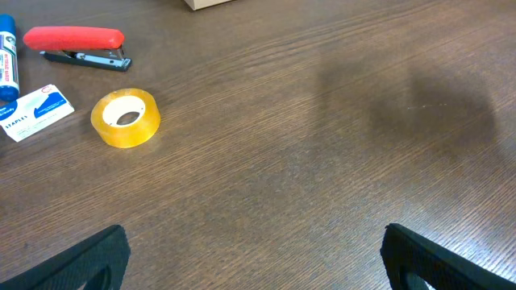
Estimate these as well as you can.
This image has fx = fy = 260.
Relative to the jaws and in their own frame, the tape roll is 12.1cm left, 0.3cm up and 16.2cm forward.
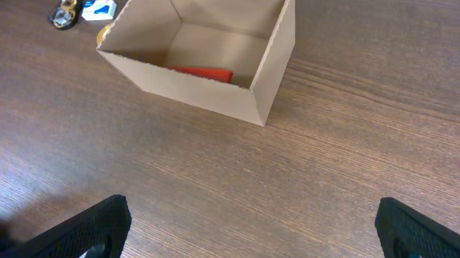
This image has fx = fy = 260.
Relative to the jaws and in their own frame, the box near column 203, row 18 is 8.0cm left, 3.8cm up and 35.5cm forward.
